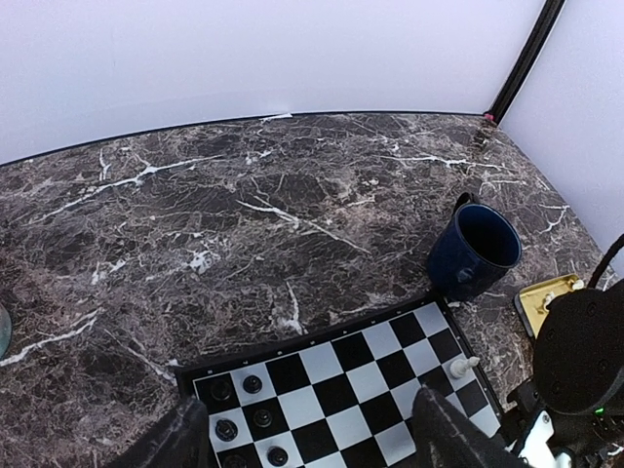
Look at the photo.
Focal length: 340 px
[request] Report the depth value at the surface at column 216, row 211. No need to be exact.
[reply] 15 in
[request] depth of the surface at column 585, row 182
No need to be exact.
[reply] 22 in
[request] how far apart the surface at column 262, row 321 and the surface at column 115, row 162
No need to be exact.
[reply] 12 in
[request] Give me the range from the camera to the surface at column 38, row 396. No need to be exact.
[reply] 9 in
